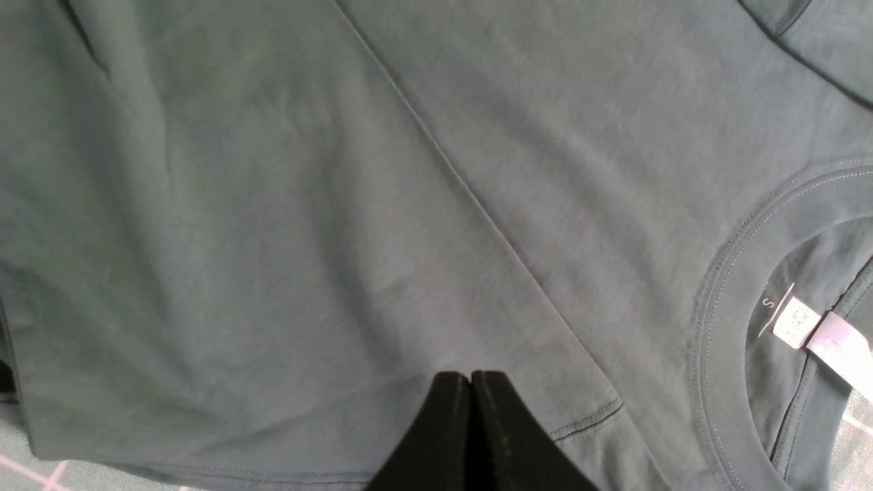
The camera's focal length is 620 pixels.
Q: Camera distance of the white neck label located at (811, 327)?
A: about 12 in
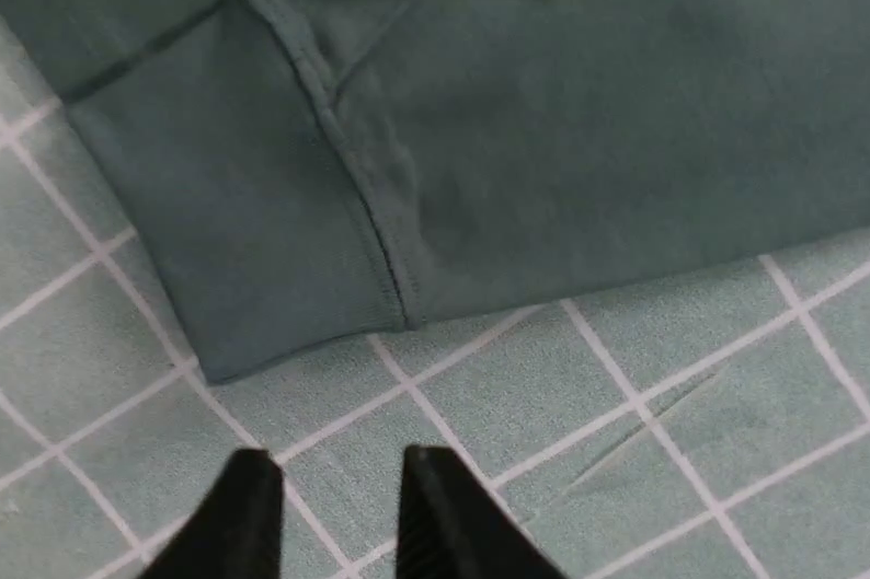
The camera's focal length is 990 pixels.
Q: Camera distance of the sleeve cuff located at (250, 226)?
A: about 10 in
